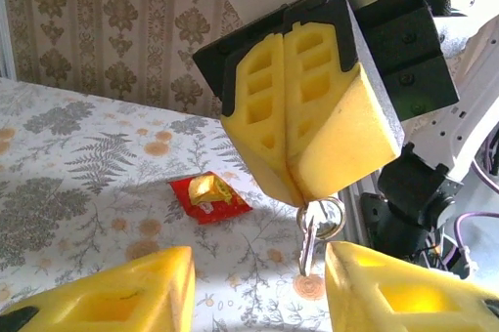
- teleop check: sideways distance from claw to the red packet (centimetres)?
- 6.3 centimeters left
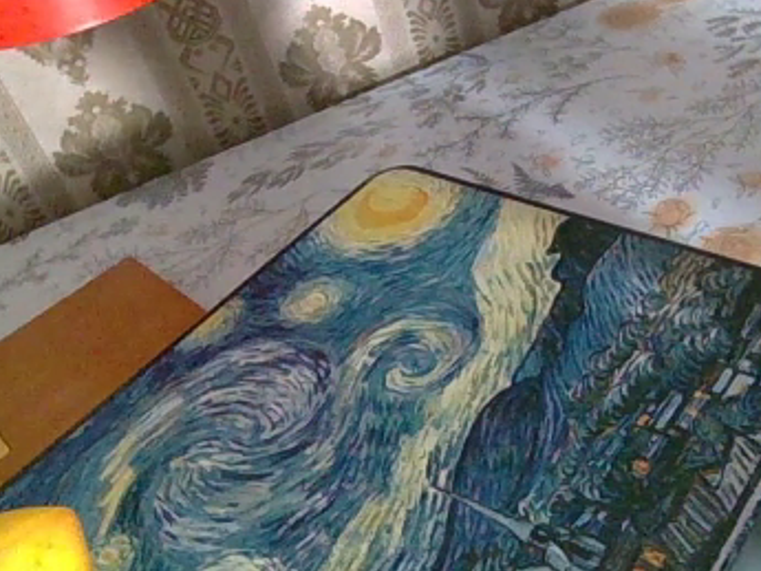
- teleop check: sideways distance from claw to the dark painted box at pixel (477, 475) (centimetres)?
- 0.7 centimeters left
